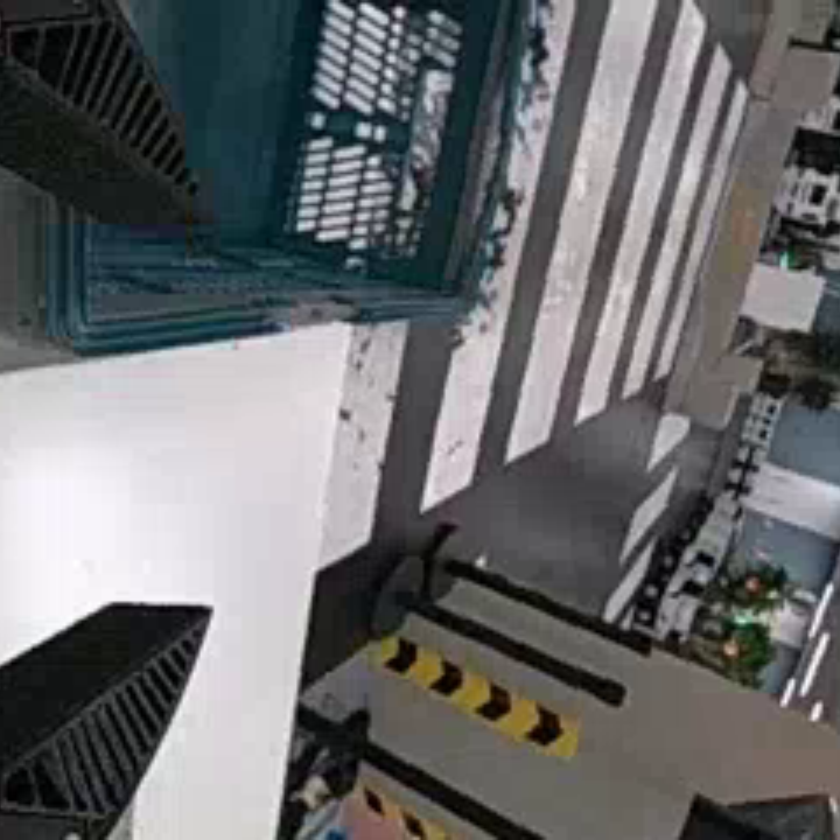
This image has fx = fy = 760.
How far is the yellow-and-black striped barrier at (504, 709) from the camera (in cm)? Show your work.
Physical size ~ 78.8 cm
Endpoints: (374, 648), (577, 744)
Apparent size = sqrt((577 - 374)**2 + (744 - 648)**2) = 225 px
Depth = focal length * physical size / apparent size = 760 * 78.8 / 225 = 266.2 cm
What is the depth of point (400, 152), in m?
0.49
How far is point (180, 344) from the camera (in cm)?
27.8
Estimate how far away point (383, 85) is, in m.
0.49
